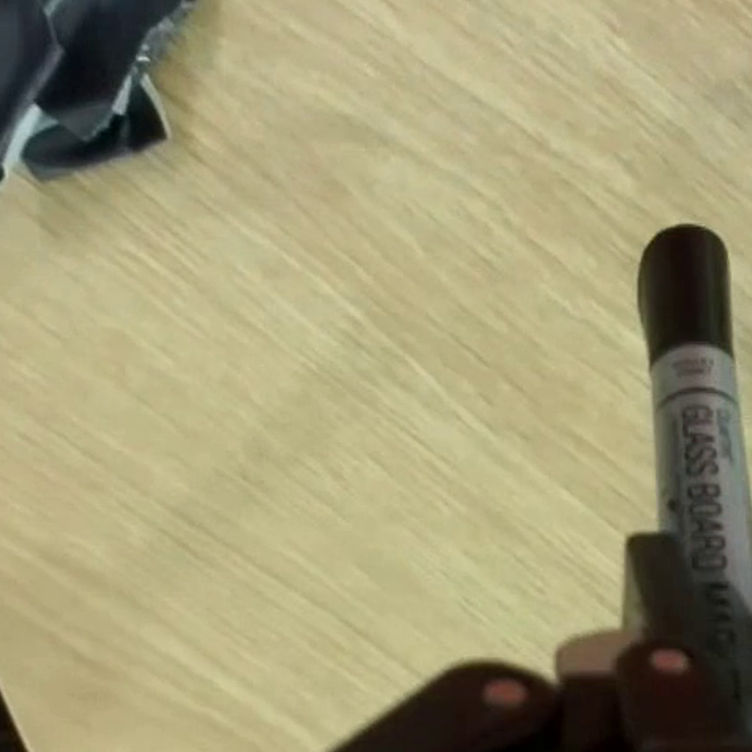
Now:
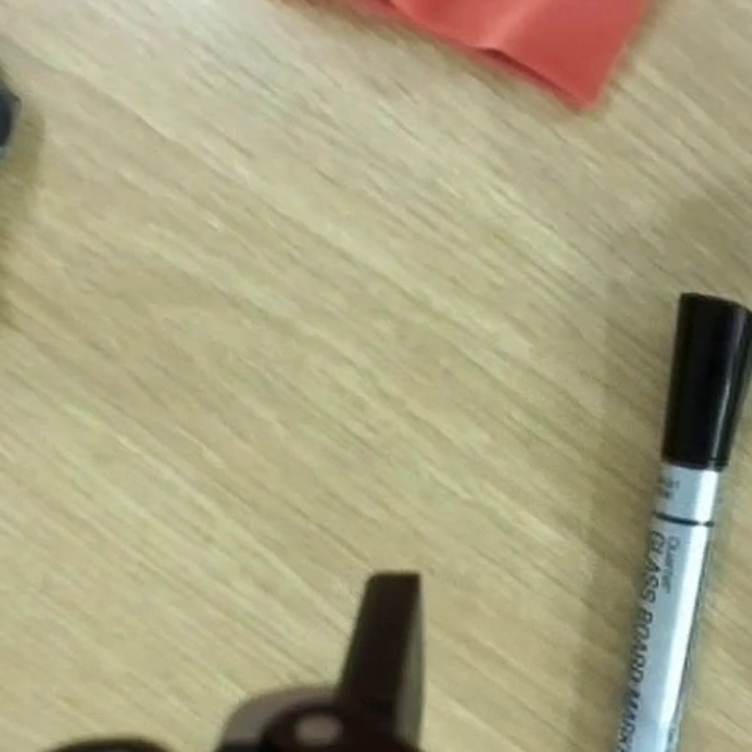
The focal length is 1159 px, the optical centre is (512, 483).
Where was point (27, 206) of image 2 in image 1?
[210, 53]
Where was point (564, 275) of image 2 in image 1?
[665, 120]
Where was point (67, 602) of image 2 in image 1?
[241, 394]
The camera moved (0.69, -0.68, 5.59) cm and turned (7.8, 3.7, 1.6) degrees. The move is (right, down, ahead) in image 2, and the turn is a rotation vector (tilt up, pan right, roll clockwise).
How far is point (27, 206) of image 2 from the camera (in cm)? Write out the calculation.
Match in image 1: (210, 53)
Lens distortion: small
Without the rotation = (210, 53) rotated by (-7.8, -3.7, -1.6) degrees = (133, 228)
Parallax in x = 133 - 27 = 106 px
Pixels from centre = 133 - 512 = -379 px
Depth = (focal length * move right - pixels from centre * move ahead) / parallax = (1159 * 0.69 - (-379) * 5.59) / 106 = (799.71 - (-2118.61)) / 106 = 2918.32 / 106 = 27.5 cm
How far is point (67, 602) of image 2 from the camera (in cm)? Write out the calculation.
Match in image 1: (241, 394)
Lens distortion: small
Without the rotation = (241, 394) rotated by (-7.8, -3.7, -1.6) degrees = (161, 561)
Parallax in x = 161 - 67 = 94 px
Pixels from centre = 161 - 512 = -351 px
Depth = (focal length * move right - pixels from centre * move ahead) / parallax = (1159 * 0.69 - (-351) * 5.59) / 94 = (799.71 - (-1962.09)) / 94 = 2761.8 / 94 = 29.4 cm
